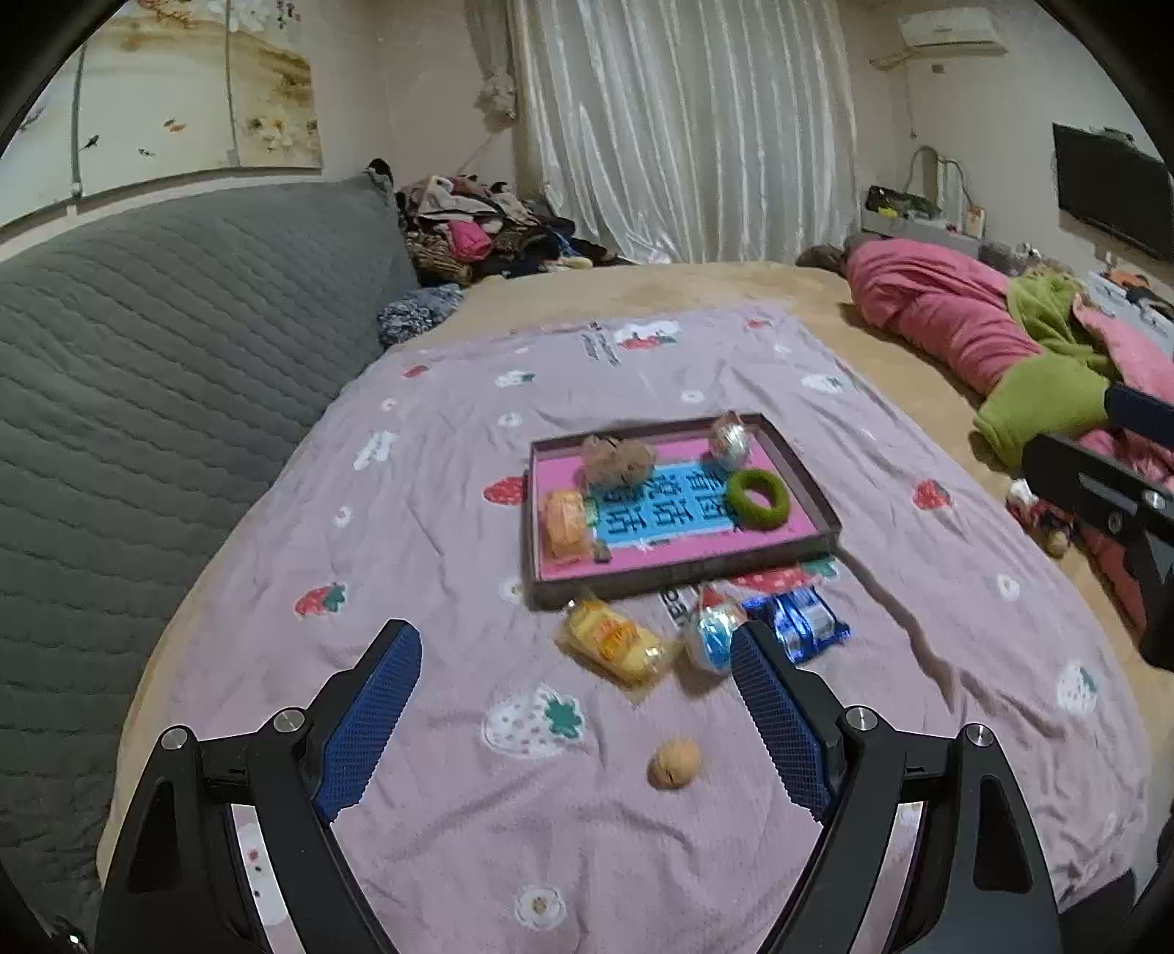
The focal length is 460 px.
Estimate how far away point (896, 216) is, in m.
1.947
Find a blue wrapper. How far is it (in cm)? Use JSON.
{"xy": [800, 621], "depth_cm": 32.1}
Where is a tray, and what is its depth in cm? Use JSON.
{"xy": [695, 555], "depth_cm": 43.1}
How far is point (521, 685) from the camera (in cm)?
33.8
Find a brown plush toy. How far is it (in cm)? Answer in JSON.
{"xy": [613, 461], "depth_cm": 48.9}
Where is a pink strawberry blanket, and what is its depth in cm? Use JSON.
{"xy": [511, 823], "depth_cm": 24.7}
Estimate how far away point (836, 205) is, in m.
2.222
